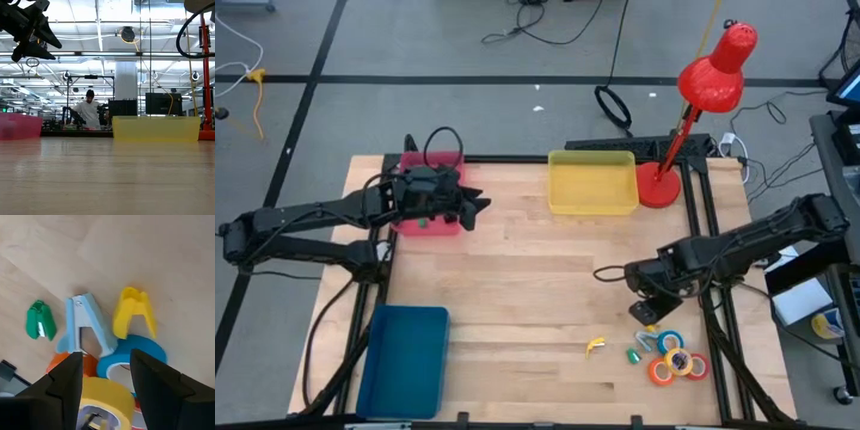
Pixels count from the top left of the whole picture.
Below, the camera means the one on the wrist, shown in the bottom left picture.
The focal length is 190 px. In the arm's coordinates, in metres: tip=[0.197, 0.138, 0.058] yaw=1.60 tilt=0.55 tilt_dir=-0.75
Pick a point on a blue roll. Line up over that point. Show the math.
Blue roll: at (124, 347)
Going straight down, the gripper lands at: (125, 314)
Offset right in the picture ≈ 0.004 m
Offset up in the picture ≈ -0.037 m
Picture right, in the arm's axes = (cos(yaw), sin(yaw)) = (cos(1.60), sin(1.60)) = (-0.029, 1.000)
Picture up, in the arm's axes = (-sin(yaw), cos(yaw)) = (-1.000, -0.029)
Move = offset right × picture right + offset up × picture up = 0.004 × (-0.029, 1.000) + (-0.037) × (-1.000, -0.029) = (0.037, 0.005) m
New position = tip + move = (0.197, 0.138) + (0.037, 0.005) = (0.234, 0.143) m
Length of the move = √(0.037² + 0.005²) = 0.037 m
Lined up to begin with (within 0.02 m)? 0.037 ≥ 0.02, so no
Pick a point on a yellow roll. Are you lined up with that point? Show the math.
Yellow roll: at (104, 397)
Going straight down, the gripper lands at: (125, 314)
Offset right in the picture ≈ -0.001 m
Offset up in the picture ≈ -0.077 m
Picture right, in the arm's axes = (cos(yaw), sin(yaw)) = (cos(1.60), sin(1.60)) = (-0.029, 1.000)
Picture up, in the arm's axes = (-sin(yaw), cos(yaw)) = (-1.000, -0.029)
Move = offset right × picture right + offset up × picture up = -0.001 × (-0.029, 1.000) + (-0.077) × (-1.000, -0.029) = (0.077, 0.001) m
New position = tip + move = (0.197, 0.138) + (0.077, 0.001) = (0.274, 0.139) m
Length of the move = √(0.077² + 0.001²) = 0.077 m
Lined up (within 0.02 m)? 0.077 ≥ 0.02, so no
